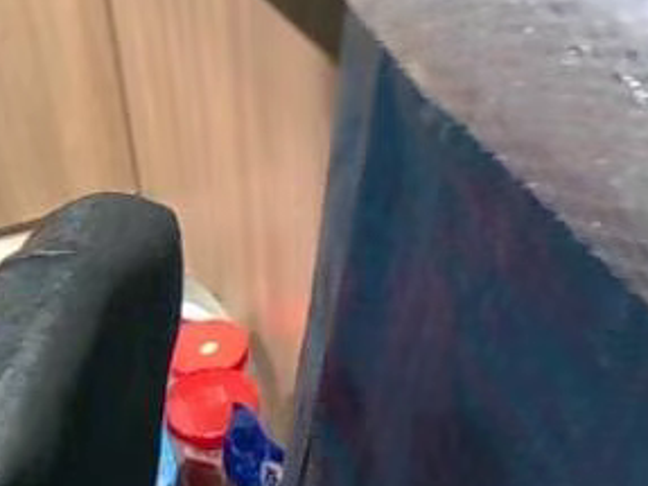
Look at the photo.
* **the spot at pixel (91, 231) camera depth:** 8.0 centimeters
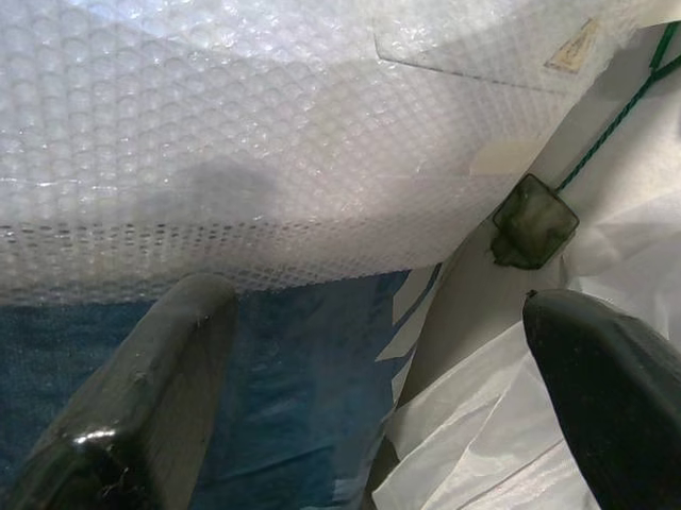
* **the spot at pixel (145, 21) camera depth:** 16.0 centimeters
